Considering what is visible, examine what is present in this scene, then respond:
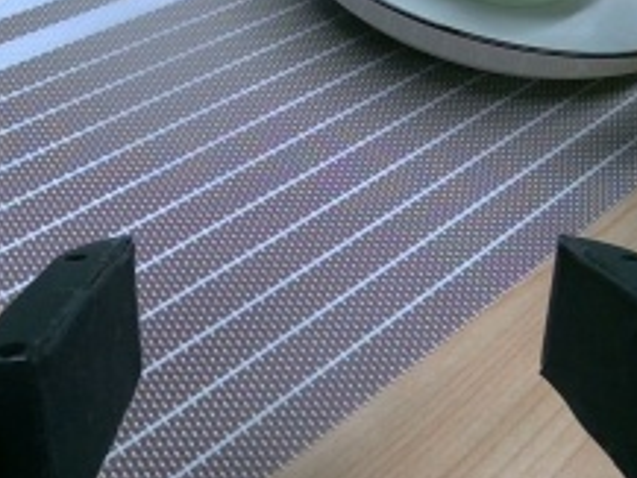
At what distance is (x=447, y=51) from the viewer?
7.93 inches

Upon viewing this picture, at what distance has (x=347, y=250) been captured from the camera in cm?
18.0

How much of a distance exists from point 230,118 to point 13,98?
68mm

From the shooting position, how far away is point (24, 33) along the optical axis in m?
0.209

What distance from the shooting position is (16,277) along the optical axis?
16.1 cm

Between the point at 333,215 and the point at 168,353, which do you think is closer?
the point at 168,353

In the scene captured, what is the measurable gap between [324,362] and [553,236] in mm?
83

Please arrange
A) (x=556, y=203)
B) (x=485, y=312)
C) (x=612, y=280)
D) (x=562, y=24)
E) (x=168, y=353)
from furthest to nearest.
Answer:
(x=562, y=24), (x=556, y=203), (x=485, y=312), (x=168, y=353), (x=612, y=280)

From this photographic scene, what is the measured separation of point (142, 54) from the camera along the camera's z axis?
0.211 meters

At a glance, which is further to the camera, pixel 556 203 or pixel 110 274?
pixel 556 203

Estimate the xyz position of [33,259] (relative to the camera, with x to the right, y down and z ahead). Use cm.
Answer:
(-7.6, 0.5, 16.5)

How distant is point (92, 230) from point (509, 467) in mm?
123

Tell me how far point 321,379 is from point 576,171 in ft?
0.370

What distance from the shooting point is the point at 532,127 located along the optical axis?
0.717 feet

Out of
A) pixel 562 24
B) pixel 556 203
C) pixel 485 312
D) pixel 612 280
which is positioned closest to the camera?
pixel 612 280

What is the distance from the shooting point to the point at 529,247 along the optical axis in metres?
0.191

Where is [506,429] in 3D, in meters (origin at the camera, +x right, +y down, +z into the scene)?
(0.046, 0.047, 0.159)

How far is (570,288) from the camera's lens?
96 mm

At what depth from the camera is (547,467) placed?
0.155 metres

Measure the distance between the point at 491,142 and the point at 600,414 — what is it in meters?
0.136

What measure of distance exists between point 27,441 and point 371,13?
0.173 meters

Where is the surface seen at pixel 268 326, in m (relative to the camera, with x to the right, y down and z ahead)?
(-0.013, 0.023, 0.164)

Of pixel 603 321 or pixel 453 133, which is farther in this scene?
pixel 453 133
